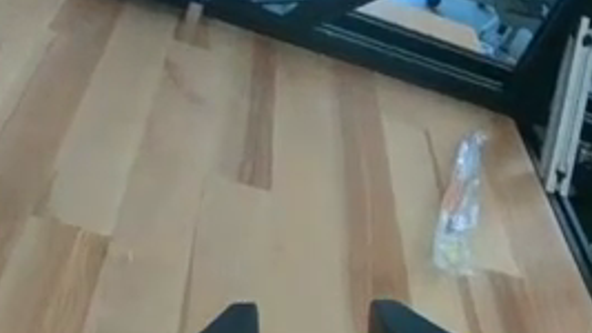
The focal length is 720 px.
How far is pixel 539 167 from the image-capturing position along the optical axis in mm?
618

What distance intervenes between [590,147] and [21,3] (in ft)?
1.698

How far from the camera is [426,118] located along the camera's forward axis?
61.7 cm

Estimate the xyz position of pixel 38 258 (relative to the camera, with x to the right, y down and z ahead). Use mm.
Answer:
(-128, 46, 348)

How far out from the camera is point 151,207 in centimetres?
40.6

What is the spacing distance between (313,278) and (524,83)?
1.142 ft

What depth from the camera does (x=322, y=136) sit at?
1.753ft

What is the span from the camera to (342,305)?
1.317 ft

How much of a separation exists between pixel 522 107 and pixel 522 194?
128mm

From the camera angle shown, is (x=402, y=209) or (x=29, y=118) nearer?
(x=29, y=118)

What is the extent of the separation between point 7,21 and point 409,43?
1.163 feet

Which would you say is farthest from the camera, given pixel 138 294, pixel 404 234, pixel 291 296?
pixel 404 234

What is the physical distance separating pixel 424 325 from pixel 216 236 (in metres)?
0.317

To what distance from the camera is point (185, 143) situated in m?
0.466

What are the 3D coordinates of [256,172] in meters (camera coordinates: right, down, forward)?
(-0.027, 0.004, 0.470)

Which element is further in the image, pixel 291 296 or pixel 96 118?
pixel 96 118

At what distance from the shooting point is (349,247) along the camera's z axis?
0.444 metres

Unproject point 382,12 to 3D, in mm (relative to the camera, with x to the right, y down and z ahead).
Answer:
(86, -154, 737)

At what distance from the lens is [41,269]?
34.3cm

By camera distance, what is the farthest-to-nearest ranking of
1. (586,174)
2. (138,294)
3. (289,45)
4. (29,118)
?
(586,174) → (289,45) → (29,118) → (138,294)

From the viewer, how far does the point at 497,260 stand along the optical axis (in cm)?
49.0

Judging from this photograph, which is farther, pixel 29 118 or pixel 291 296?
pixel 29 118

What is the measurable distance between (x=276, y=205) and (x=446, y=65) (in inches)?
11.55
